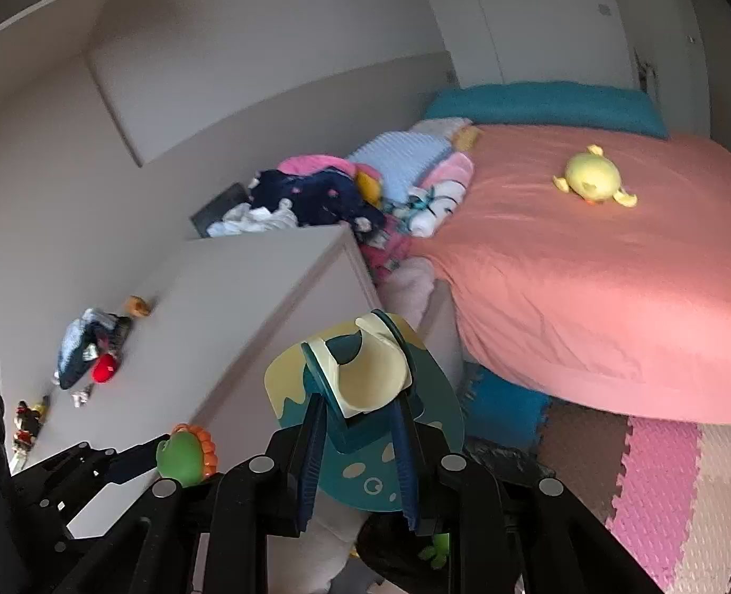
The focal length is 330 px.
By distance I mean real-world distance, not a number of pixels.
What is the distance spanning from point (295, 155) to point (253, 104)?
226mm

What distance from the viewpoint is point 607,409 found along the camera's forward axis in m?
0.698

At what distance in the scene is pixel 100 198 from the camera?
1.643 ft

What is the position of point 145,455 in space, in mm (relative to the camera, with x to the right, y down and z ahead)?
(-139, 97, 152)

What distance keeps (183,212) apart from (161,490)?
2.559ft

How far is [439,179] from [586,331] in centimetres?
60.5

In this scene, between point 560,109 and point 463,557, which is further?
point 560,109

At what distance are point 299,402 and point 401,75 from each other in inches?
71.75

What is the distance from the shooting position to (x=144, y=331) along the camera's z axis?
420 millimetres

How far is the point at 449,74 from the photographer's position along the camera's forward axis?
2.044 m

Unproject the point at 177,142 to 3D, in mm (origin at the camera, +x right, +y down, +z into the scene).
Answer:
(-453, -389, 634)

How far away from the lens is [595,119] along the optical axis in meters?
1.176

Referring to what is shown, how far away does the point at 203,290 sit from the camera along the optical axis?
43.3cm

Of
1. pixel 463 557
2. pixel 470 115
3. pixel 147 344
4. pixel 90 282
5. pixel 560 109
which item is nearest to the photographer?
pixel 463 557

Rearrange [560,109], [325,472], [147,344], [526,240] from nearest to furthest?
[325,472]
[147,344]
[526,240]
[560,109]

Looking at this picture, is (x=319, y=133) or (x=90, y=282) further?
(x=319, y=133)

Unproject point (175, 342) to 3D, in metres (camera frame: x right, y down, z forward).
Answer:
(-0.239, 0.053, 0.357)

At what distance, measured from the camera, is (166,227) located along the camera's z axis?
653 mm

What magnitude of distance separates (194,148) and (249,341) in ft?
2.112

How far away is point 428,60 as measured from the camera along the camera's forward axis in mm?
1729

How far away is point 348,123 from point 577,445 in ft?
4.462

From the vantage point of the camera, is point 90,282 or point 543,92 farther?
point 543,92

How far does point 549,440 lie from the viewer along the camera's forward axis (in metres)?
0.760
